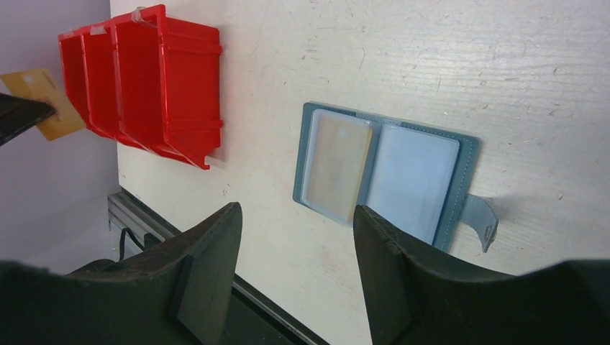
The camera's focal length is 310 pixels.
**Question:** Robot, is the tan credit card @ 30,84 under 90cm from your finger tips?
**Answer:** Yep.

